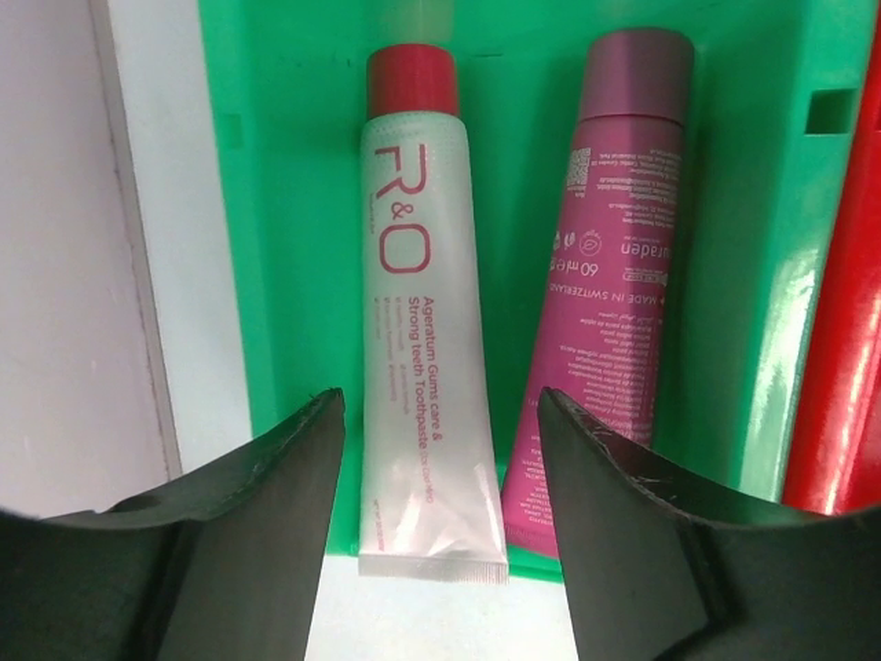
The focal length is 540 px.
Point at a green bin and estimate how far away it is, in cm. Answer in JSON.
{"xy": [296, 165], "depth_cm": 13.8}
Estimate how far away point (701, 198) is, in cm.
13.6
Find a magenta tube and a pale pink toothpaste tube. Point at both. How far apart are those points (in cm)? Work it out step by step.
Magenta tube: at (606, 276), depth ≈ 14.3 cm
Pale pink toothpaste tube: at (420, 317), depth ≈ 15.6 cm
Offset across the image ≈ 5.1 cm
Depth offset = 15.6 - 14.3 = 1.3 cm
Total distance = √(offset across the image² + depth offset²) = √(5.1² + 1.3²) = 5.3 cm
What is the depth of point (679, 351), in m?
0.148
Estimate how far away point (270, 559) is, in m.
0.091
